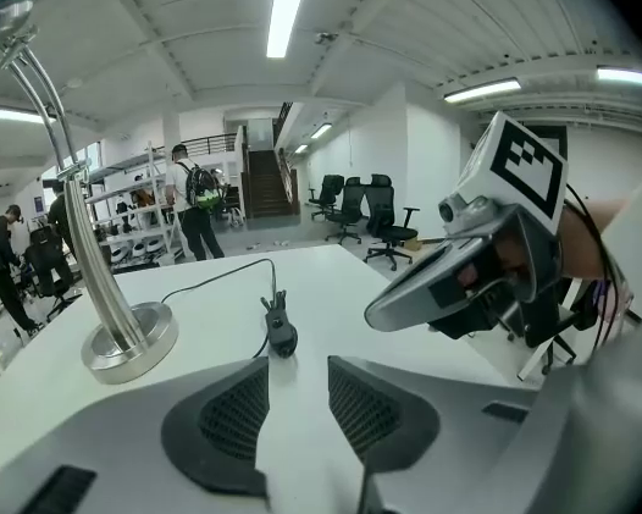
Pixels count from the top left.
(1) Is pixel (x=326, y=257) more in the foreground than pixel (x=411, y=336)?
Solution: no
(2) Who is nearer to the camera, the inline switch at (x=280, y=335) or the staircase at (x=265, y=187)?
Solution: Comparing how far the inline switch at (x=280, y=335) and the staircase at (x=265, y=187) are from the camera, the nearer is the inline switch.
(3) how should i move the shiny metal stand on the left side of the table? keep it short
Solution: hold it upright, support the round base
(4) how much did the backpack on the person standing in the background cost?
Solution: can't tell from the photo
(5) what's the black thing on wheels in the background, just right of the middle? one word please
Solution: chair
